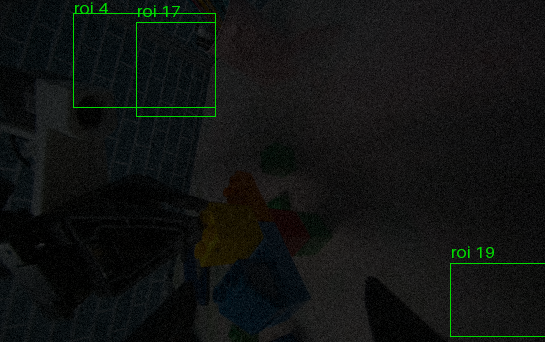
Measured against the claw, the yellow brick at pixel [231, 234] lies left.
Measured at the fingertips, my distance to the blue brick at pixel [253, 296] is 1 inch.
